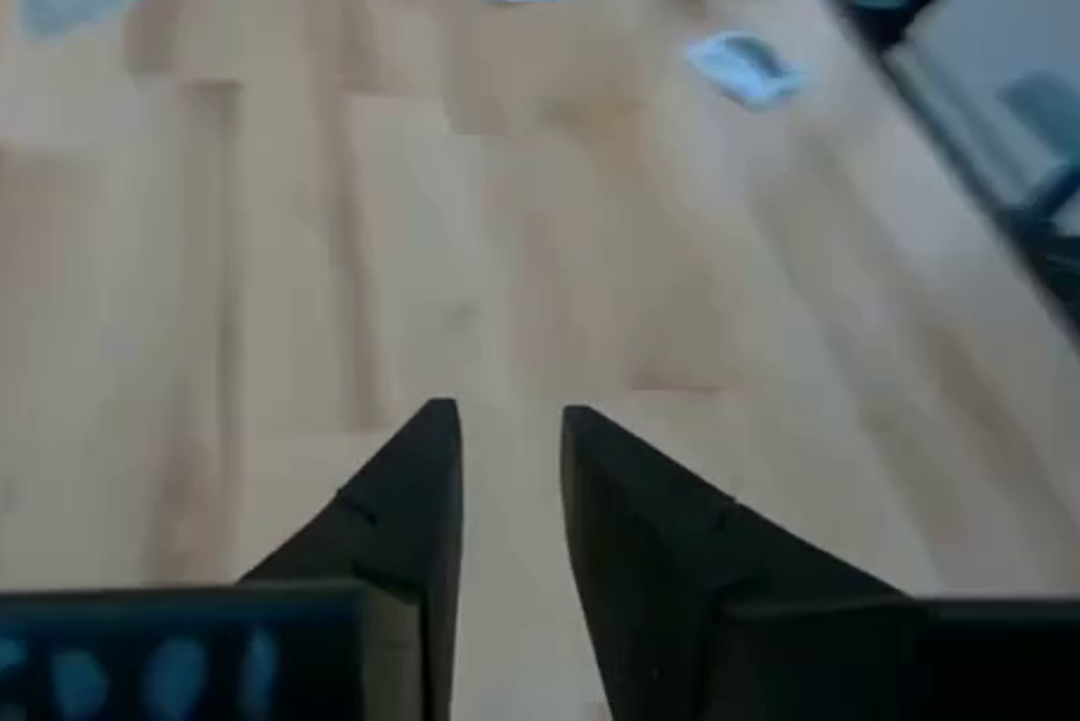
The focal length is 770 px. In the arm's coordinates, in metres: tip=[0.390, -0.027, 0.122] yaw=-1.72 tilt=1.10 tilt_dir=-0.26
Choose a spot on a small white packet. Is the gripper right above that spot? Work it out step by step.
Small white packet: pixel (738, 60)
Spot straight below the gripper: (394, 673)
Gap right in the picture ≈ 0.166 m
Gap up in the picture ≈ 0.313 m
Picture right, in the arm's axes = (cos(yaw), sin(yaw)) = (cos(-1.72), sin(-1.72)) = (-0.149, -0.989)
Picture up, in the arm's axes = (-sin(yaw), cos(yaw)) = (0.989, -0.149)
Move = gap right × picture right + gap up × picture up = 0.166 × (-0.149, -0.989) + 0.313 × (0.989, -0.149) = (0.285, -0.211) m
Target = tip + move = (0.390, -0.027) + (0.285, -0.211) = (0.675, -0.238) m
Distance to move = √(0.285² + (-0.211)²) = 0.355 m
Lined up (within 0.02 m)? 0.355 ≥ 0.02, so no
